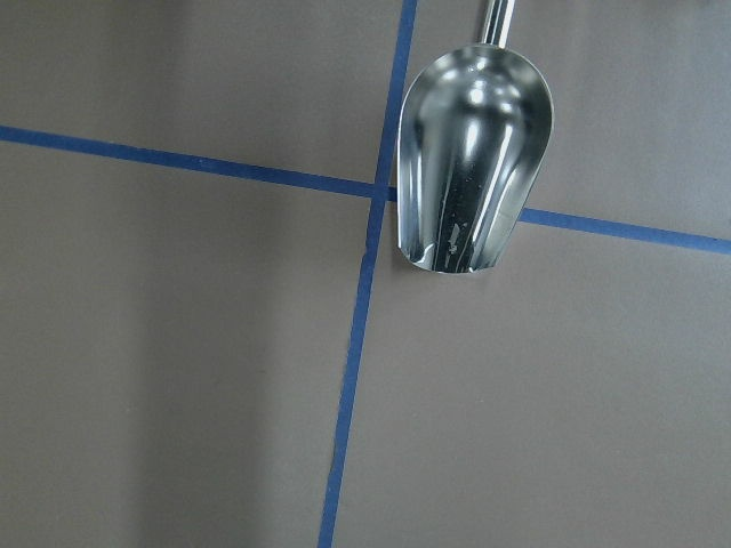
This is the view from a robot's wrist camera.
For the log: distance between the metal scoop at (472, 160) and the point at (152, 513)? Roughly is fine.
roughly 0.33 m
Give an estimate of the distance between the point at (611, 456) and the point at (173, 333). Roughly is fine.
roughly 0.33 m
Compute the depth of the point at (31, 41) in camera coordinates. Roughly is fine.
roughly 0.36 m
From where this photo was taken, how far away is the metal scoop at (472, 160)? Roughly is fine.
roughly 0.34 m
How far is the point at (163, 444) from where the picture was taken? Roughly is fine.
roughly 0.37 m
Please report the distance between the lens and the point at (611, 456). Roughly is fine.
roughly 0.38 m
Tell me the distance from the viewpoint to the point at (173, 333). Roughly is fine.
roughly 0.37 m
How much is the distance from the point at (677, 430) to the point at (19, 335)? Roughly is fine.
roughly 0.47 m
